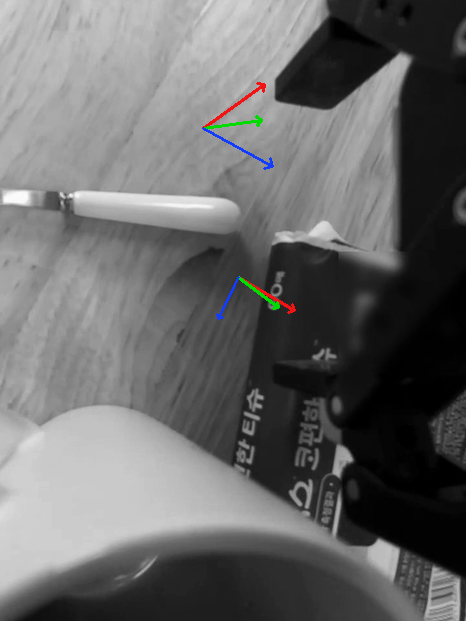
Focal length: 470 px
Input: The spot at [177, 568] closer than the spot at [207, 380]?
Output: yes
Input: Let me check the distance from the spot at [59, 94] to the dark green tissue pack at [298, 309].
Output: 11.2 cm
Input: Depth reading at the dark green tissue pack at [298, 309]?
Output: 17.0 cm
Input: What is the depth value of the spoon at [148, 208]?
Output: 17.2 cm
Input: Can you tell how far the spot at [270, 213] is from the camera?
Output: 19.4 cm
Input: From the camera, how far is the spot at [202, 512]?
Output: 6.2 cm
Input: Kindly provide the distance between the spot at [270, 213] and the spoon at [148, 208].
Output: 5.1 cm
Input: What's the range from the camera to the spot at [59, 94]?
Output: 16.8 cm
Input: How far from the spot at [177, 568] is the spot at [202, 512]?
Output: 11.6 cm
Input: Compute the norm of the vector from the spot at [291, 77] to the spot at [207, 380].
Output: 10.8 cm
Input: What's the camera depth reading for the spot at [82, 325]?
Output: 16.9 cm
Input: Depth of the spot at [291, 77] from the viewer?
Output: 14.3 cm
